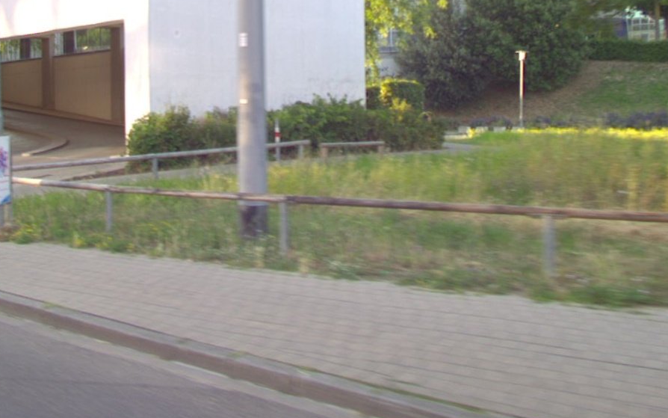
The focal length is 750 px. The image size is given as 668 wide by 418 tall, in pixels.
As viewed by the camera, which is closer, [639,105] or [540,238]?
[540,238]

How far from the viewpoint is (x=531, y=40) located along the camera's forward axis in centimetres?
5034

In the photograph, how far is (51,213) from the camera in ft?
34.7

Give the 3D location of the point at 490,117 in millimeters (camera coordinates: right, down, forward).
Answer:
(10183, -5950, 50068)

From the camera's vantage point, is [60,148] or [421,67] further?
[421,67]

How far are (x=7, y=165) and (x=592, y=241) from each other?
6985mm

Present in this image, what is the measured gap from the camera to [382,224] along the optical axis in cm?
916

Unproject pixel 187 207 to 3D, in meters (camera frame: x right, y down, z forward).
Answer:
(-1.99, -0.02, 10.04)

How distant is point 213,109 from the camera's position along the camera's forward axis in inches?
763

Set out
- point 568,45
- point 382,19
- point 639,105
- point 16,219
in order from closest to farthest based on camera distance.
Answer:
point 16,219 → point 382,19 → point 639,105 → point 568,45

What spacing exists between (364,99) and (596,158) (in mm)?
14780

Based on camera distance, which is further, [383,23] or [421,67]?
[421,67]

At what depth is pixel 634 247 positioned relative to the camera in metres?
7.66

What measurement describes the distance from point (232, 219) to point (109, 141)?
1838 cm

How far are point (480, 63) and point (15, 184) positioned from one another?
4401cm

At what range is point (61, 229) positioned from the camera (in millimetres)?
9236

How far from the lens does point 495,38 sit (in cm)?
4942

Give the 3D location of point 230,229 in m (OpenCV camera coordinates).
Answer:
(-1.25, 0.23, 8.91)

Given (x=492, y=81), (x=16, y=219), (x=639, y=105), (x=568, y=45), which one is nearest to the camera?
(x=16, y=219)

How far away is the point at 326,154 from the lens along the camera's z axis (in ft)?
45.8

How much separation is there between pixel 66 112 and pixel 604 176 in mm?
30092

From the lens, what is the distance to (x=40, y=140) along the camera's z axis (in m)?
27.2

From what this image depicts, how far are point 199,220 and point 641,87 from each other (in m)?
44.3
